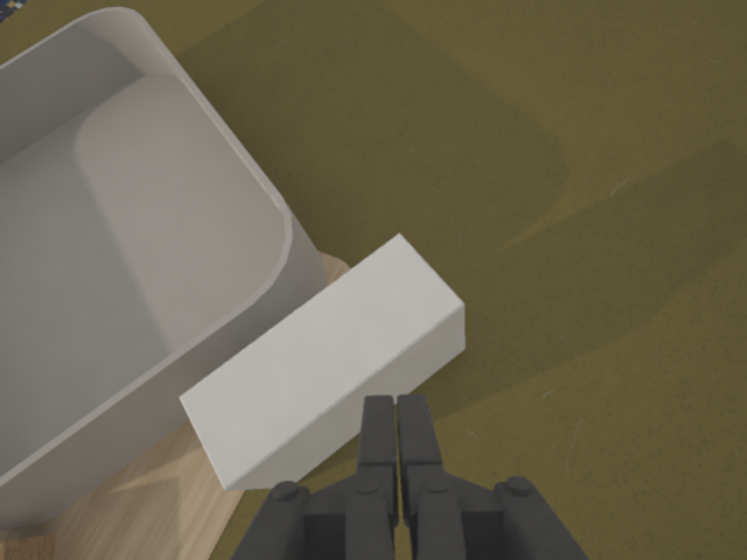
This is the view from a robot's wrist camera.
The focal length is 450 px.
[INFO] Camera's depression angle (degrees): 64
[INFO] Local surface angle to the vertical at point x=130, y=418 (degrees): 0
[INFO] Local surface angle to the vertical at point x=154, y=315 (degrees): 90
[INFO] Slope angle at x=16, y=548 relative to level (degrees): 90
